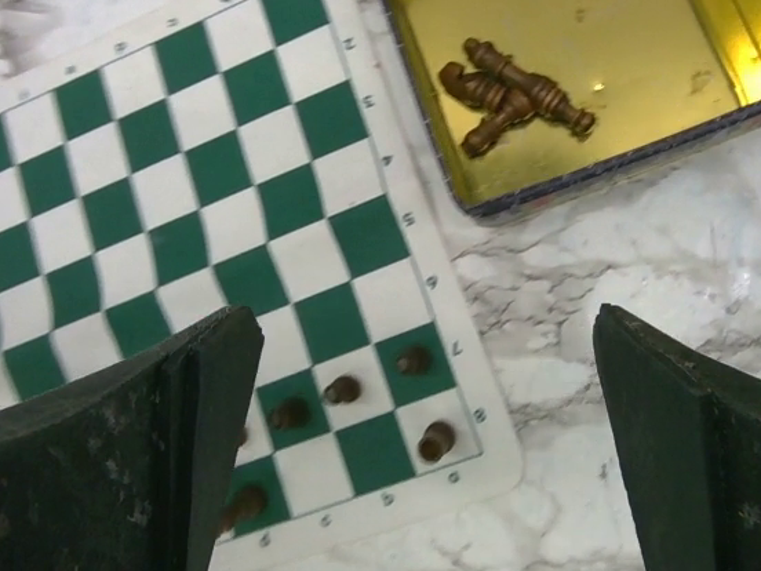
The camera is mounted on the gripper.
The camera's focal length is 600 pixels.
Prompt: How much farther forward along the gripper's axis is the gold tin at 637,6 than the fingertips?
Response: 0.222 meters

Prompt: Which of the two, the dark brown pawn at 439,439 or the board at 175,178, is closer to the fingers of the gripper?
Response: The dark brown pawn

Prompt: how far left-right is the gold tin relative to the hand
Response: 0.110 meters right

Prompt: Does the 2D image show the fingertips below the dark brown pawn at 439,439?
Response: No

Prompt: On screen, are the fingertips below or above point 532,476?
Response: Above

